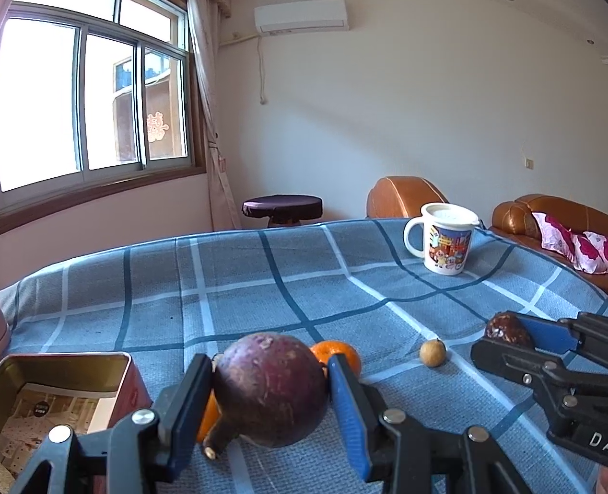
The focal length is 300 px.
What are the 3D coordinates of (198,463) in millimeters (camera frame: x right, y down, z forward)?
(-65, 138, 141)

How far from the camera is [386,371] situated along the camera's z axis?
23.4 centimetres

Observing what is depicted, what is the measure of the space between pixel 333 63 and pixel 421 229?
90.89 inches

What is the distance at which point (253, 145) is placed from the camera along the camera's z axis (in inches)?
98.45

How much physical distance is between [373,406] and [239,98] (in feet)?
9.019

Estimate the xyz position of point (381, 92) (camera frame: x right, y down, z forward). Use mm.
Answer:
(696, -1344, 2222)

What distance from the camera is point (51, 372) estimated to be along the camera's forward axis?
0.545ft

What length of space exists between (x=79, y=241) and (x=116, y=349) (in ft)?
3.817

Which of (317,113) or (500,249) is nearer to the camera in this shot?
(500,249)

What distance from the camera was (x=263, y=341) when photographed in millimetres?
110

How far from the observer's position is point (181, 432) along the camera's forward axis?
6.4 centimetres

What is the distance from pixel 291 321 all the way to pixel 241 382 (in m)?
0.222

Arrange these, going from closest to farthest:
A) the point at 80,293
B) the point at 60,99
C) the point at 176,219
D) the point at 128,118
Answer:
the point at 80,293
the point at 60,99
the point at 128,118
the point at 176,219

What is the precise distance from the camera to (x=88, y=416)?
15.7cm

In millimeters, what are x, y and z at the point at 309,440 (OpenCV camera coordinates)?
(7, 128, 166)

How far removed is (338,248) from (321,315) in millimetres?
158

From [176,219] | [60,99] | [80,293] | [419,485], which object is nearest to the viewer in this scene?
[419,485]

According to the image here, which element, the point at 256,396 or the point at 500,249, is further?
the point at 500,249

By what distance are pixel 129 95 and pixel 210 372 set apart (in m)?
1.992

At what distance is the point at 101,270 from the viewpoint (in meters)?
0.347

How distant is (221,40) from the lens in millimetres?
2169

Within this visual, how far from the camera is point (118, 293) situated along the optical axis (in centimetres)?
33.8

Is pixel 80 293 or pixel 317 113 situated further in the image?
pixel 317 113
